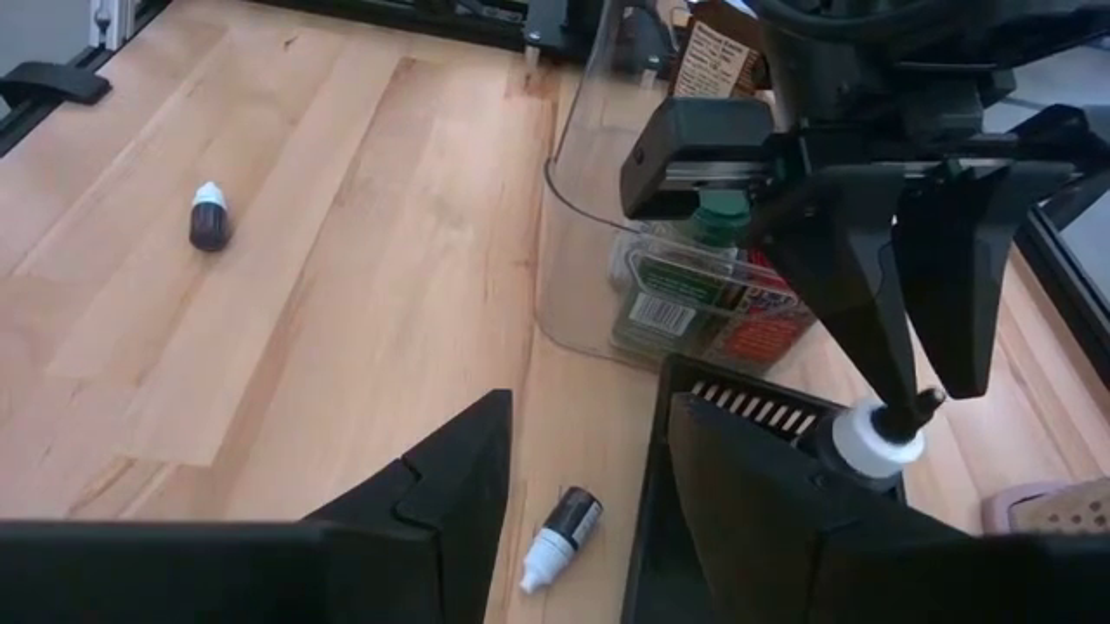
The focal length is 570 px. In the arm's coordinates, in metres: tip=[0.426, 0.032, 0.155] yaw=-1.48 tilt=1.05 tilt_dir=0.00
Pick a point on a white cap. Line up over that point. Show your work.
White cap: pixel (548, 555)
Where the gripper would land: (514, 605)
Error right in the picture ≈ 0.013 m
Error up in the picture ≈ 0.017 m
Picture right, in the arm's axes = (cos(yaw), sin(yaw)) = (cos(-1.48), sin(-1.48)) = (0.091, -0.996)
Picture up, in the arm's axes = (-sin(yaw), cos(yaw)) = (0.996, 0.091)
Move = error right × picture right + error up × picture up = 0.013 × (0.091, -0.996) + 0.017 × (0.996, 0.091) = (0.018, -0.011) m
Target = tip + move = (0.426, 0.032) + (0.018, -0.011) = (0.444, 0.021) m
Distance to move = √(0.018² + (-0.011)²) = 0.021 m
Lined up already (within 0.02 m)? 0.021 ≥ 0.02, so no
